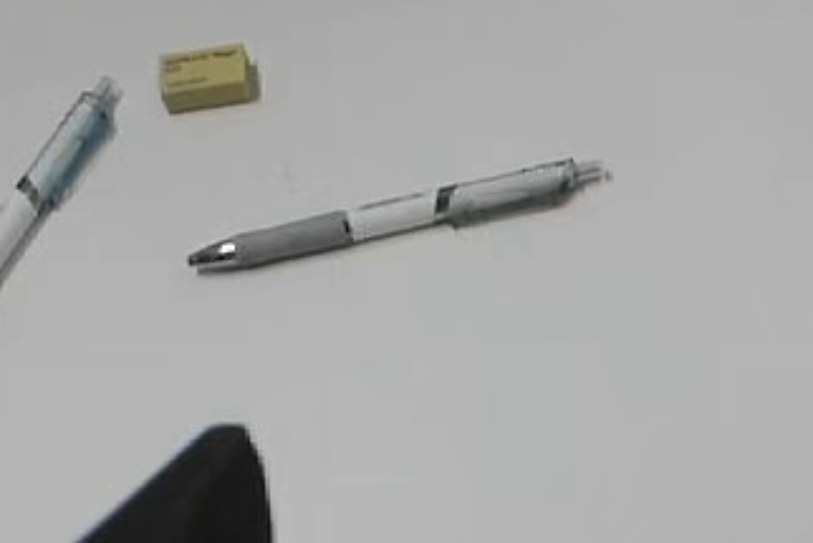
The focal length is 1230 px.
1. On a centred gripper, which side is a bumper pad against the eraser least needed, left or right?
Right
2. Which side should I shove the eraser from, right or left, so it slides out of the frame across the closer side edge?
Right
